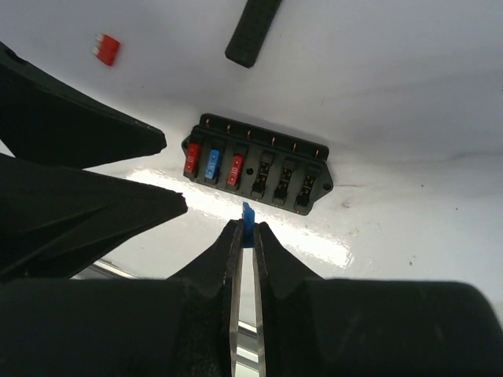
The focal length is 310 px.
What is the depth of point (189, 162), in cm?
20.5
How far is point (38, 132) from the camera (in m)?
0.156
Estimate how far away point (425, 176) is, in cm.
21.1
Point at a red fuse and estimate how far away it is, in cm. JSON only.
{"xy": [233, 180], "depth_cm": 20.2}
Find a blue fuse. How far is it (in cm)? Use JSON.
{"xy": [214, 162], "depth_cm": 20.2}
